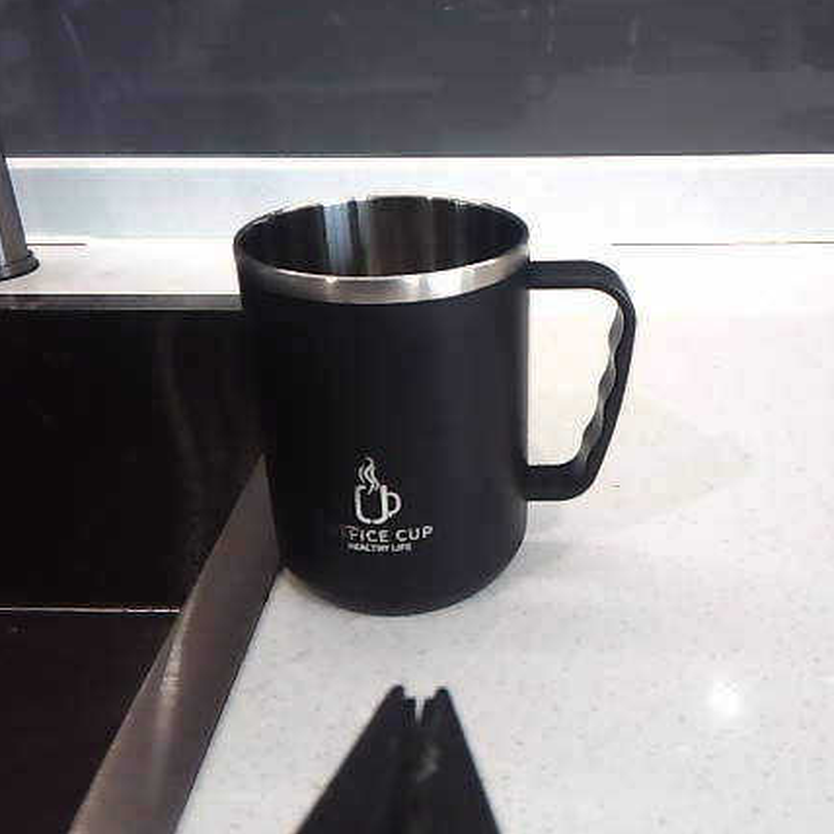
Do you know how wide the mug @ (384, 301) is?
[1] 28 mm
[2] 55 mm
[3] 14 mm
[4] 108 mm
4
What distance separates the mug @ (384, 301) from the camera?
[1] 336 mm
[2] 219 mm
2
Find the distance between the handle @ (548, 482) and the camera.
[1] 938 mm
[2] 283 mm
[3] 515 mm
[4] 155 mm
2
